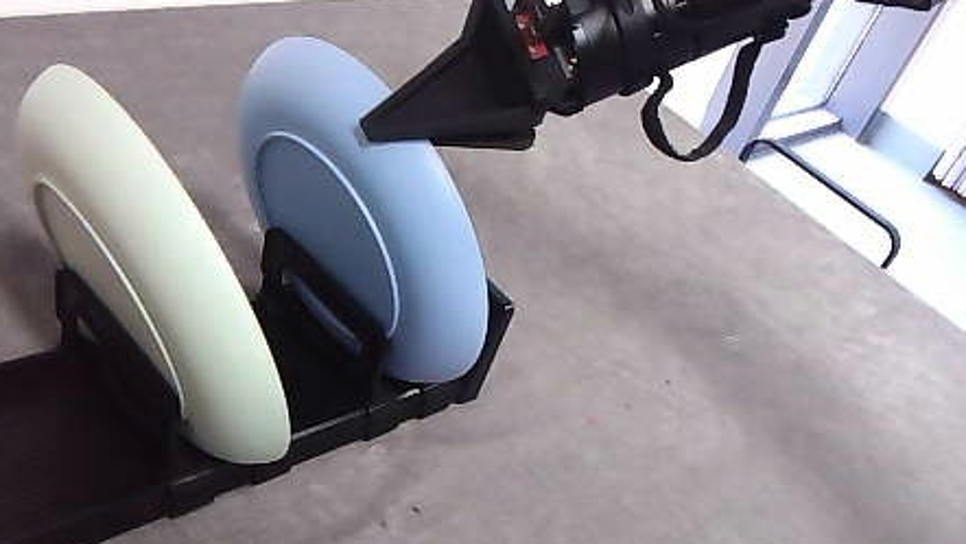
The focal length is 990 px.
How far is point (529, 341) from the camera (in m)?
0.713
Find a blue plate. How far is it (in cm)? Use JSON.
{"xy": [377, 213], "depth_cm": 47.2}
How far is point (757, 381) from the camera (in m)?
0.779
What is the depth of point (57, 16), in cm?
79.7
